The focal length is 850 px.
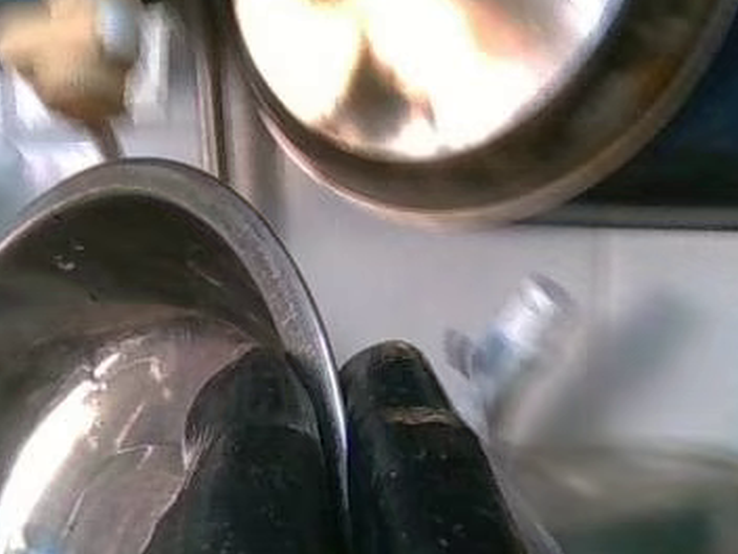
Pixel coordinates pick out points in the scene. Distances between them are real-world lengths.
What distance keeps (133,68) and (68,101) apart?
30 millimetres

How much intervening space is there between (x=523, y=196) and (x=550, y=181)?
0.58 inches

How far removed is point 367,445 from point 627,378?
0.452 meters

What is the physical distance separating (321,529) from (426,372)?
0.102 feet

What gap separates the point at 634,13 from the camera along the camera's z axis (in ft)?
1.252

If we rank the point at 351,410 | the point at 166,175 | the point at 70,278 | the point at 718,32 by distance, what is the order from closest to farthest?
the point at 351,410 → the point at 166,175 → the point at 70,278 → the point at 718,32

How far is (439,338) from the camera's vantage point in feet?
1.712

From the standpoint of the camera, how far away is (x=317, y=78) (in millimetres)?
448

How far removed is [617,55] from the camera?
39.2cm

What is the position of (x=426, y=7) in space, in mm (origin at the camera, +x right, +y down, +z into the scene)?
(25, -126, 413)

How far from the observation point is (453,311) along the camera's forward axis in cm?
51.9

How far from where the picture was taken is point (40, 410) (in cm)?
18.4

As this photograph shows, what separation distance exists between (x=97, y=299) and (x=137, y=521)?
0.047m

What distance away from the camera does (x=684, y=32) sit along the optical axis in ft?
1.295

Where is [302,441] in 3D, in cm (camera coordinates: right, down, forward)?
(-0.6, 1.5, 7.6)

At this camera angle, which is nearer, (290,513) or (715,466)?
(290,513)

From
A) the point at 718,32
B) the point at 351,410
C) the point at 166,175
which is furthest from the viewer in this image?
the point at 718,32

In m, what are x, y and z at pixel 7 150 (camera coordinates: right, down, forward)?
(-0.258, -0.092, 0.581)

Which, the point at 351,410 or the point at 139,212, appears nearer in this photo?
the point at 351,410

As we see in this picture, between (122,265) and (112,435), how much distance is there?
3.9 centimetres

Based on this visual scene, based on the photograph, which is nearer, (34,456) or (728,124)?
(34,456)

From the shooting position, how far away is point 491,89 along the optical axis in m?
0.407

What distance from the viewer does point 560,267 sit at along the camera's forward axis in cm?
50.7
